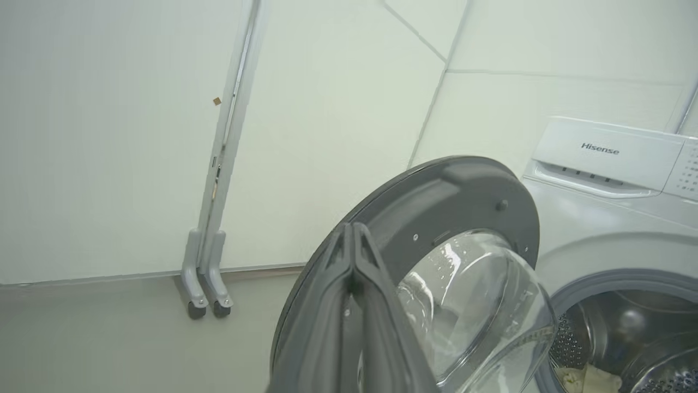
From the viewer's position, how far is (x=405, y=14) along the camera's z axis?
104.9 cm

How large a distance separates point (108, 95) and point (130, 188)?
9.95 inches

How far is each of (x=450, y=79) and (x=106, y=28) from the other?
1.295 metres

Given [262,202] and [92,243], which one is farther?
[262,202]

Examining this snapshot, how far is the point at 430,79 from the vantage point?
1273 mm

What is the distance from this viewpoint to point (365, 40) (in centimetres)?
99.5

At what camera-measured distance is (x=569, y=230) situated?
455 millimetres

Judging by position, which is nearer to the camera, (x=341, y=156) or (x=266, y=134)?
(x=266, y=134)

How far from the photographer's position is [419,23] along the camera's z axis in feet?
3.631

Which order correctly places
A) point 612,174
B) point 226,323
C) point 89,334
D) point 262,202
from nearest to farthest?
point 612,174 → point 89,334 → point 226,323 → point 262,202

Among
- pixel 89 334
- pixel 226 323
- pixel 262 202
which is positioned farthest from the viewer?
pixel 262 202

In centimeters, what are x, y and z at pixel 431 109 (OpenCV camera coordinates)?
(42.6, -41.6, 135.3)

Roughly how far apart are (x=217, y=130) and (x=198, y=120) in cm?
5.9

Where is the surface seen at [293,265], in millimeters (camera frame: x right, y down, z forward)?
(-243, 329, 1176)

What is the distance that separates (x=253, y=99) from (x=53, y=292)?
31.89 inches

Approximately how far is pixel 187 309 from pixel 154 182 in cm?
39.8

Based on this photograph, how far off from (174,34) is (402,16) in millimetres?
819

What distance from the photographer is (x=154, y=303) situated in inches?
31.35

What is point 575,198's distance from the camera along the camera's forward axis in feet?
1.462

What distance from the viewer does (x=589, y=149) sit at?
44.0 centimetres

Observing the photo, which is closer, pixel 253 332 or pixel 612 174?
pixel 612 174

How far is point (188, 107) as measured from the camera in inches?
29.60

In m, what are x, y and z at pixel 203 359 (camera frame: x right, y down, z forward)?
(-0.374, 0.436, 0.673)
